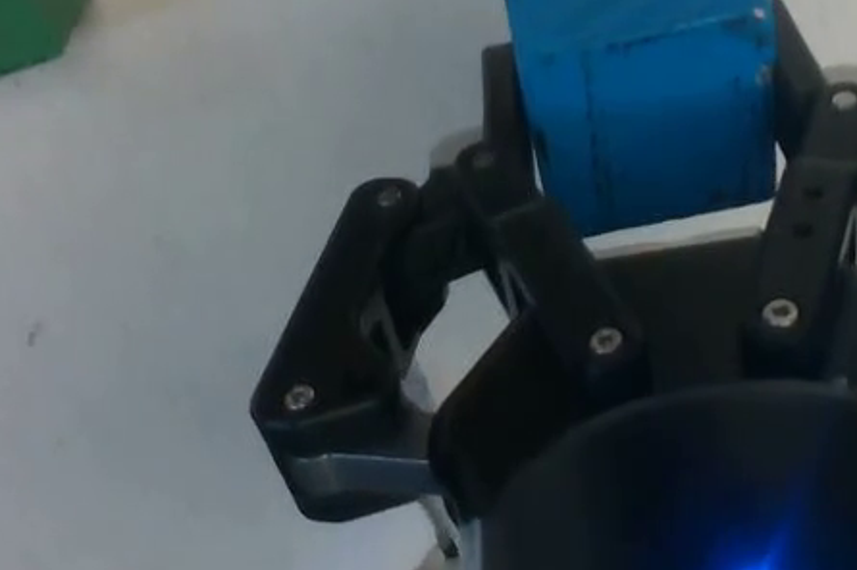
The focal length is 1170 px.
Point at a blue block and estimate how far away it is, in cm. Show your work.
Location: (634, 95)
Edges: (521, 88), (773, 38)
Apparent size = sqrt((773 - 521)^2 + (88 - 38)^2) = 257 px
True size ≈ 4.1 cm
Distance from the camera = focal length * true size / apparent size = 1170 * 4.1 / 257 = 18.7 cm
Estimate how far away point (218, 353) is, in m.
0.514
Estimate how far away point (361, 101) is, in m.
0.436
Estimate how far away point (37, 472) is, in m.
0.557
